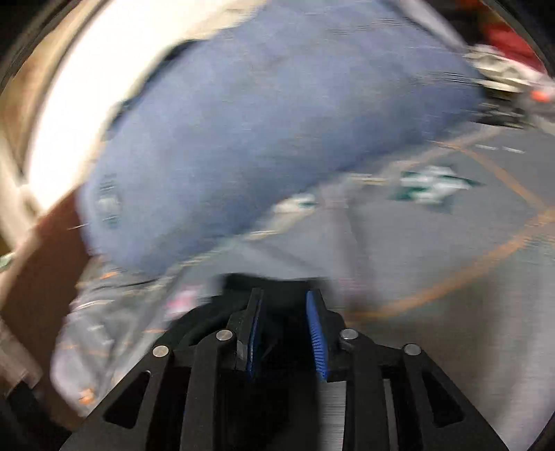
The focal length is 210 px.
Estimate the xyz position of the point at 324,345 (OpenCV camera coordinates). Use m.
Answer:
(0.016, 0.041, 0.074)

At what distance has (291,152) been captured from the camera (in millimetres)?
368

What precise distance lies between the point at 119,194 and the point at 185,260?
0.28m

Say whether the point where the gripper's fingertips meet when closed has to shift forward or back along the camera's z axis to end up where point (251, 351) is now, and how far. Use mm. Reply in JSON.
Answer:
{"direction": "back", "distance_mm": 59}

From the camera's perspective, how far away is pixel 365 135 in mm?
332

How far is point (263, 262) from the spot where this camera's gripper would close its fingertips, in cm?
17.0

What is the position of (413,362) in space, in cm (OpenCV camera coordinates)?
(4.6, 4.4, 5.5)

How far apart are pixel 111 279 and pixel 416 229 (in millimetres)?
761

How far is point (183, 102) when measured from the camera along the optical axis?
14.03 inches

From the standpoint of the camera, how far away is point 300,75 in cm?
30.6

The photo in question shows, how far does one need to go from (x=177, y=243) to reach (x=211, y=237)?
0.10 metres

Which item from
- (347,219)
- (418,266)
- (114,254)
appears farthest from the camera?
(114,254)

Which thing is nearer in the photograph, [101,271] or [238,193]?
[238,193]

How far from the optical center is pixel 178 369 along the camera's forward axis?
0.06m

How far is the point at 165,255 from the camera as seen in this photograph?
50.7 centimetres

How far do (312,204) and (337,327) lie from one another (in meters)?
0.30

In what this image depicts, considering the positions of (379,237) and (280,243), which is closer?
(379,237)

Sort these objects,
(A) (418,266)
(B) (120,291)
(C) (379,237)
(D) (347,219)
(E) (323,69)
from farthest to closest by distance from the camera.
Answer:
(B) (120,291), (E) (323,69), (D) (347,219), (C) (379,237), (A) (418,266)

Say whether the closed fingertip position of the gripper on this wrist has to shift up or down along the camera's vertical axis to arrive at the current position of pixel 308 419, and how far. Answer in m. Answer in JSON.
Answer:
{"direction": "down", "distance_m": 0.096}

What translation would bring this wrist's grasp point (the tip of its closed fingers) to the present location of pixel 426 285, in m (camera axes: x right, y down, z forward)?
(0.119, 0.002, 0.015)

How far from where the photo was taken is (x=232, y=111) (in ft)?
1.15

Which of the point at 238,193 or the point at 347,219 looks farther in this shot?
the point at 238,193

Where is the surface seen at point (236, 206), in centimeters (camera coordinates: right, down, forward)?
(-9.5, -6.7, 42.9)

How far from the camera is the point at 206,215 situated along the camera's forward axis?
443 mm

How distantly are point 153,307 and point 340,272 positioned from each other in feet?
1.45

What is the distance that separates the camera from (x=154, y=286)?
1.749 feet

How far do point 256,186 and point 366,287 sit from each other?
29.8 cm
